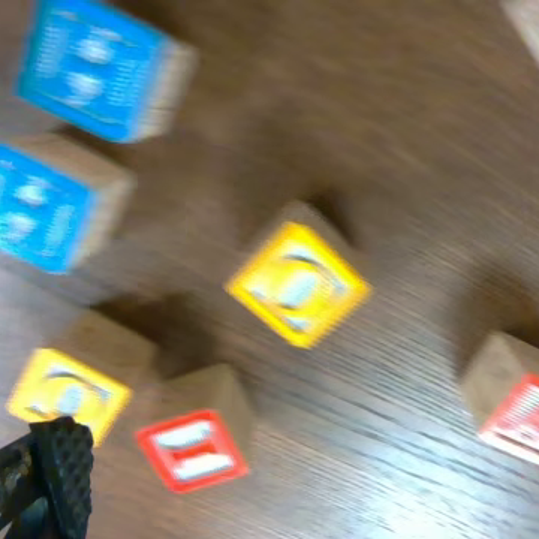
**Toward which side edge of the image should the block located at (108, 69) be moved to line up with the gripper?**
Right

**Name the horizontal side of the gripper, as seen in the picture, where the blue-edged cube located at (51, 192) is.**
Left

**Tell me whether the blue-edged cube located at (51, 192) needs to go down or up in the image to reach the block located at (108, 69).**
Up

